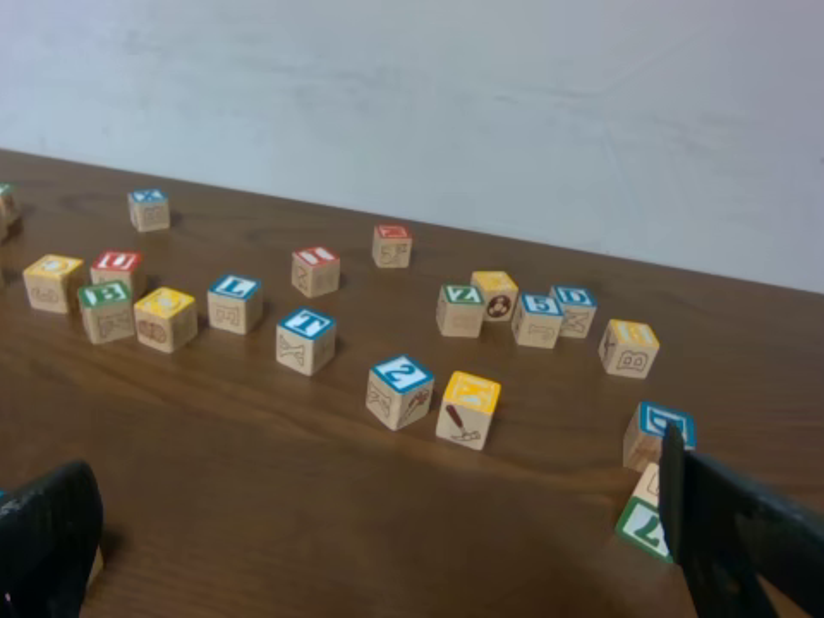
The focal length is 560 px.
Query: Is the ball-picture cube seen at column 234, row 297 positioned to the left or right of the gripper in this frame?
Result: left
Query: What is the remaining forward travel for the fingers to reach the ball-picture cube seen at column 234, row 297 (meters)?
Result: 0.288 m
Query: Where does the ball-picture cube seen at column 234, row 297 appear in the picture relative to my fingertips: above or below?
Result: above
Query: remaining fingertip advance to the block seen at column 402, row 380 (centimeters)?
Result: 21.7 cm
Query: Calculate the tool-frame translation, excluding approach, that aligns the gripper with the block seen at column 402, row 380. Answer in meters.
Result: 0.015 m to the right and 0.109 m down
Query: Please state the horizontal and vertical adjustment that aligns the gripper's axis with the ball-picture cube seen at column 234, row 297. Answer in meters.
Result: 0.102 m to the left and 0.087 m down
